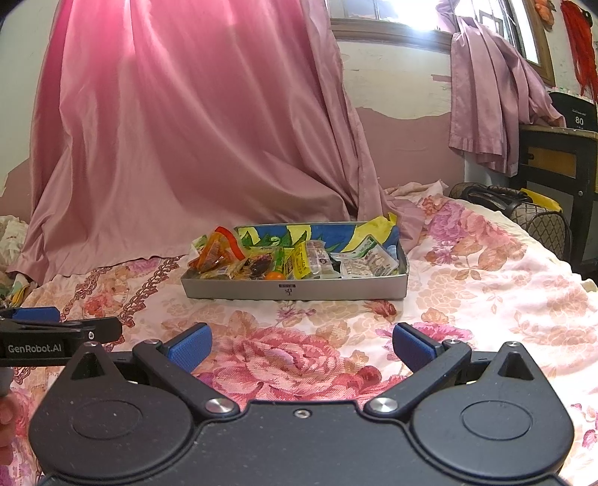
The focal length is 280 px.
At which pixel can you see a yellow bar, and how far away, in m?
(299, 260), 0.419 m

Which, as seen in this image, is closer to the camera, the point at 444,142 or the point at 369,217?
the point at 369,217

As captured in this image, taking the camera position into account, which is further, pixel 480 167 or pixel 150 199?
pixel 480 167

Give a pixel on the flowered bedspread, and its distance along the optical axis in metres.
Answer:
(486, 280), 0.346 metres

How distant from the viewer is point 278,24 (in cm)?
45.6

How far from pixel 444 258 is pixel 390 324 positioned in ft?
0.597

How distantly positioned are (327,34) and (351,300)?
61.1cm

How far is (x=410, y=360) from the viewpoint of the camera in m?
0.112

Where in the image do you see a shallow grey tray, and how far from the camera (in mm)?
(295,288), 380 mm

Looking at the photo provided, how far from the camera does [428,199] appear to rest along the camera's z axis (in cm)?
59.0

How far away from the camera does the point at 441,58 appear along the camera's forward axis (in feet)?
1.972

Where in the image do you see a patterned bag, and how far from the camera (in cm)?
[523,213], 43.7 cm

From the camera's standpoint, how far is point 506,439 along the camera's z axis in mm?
35

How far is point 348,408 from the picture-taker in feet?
0.175

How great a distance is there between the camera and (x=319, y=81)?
0.525m

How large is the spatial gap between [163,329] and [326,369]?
0.233 meters

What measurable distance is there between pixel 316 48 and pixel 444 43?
1.523ft

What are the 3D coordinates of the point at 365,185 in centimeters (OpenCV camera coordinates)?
(13.9, -15.9, 58.6)

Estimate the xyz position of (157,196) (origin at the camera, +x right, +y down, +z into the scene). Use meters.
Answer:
(-0.384, -0.163, 0.660)

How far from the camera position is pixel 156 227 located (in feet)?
2.139
